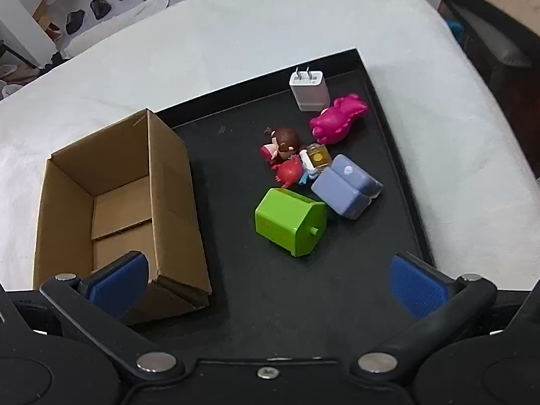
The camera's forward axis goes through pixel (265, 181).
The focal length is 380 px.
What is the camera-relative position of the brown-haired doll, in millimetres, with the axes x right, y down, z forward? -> [15, -23, 377]
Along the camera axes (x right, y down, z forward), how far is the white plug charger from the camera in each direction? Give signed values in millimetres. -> [43, -80, 392]
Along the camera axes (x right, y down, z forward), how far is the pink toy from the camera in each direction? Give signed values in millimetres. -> [68, -45, 365]
